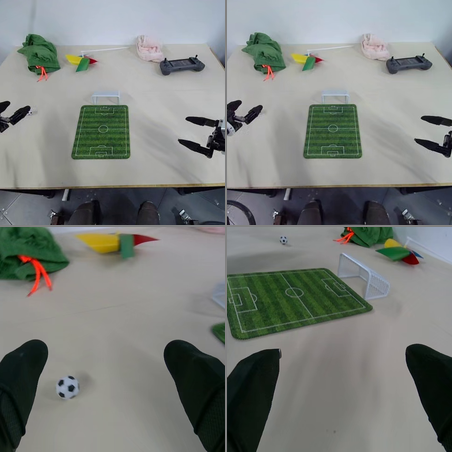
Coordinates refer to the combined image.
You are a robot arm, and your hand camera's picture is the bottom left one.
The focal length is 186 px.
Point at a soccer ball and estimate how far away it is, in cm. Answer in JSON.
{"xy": [67, 387], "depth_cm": 17.9}
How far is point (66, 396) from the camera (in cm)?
17.9
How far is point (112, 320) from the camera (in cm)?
27.0
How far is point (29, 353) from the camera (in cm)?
8.2
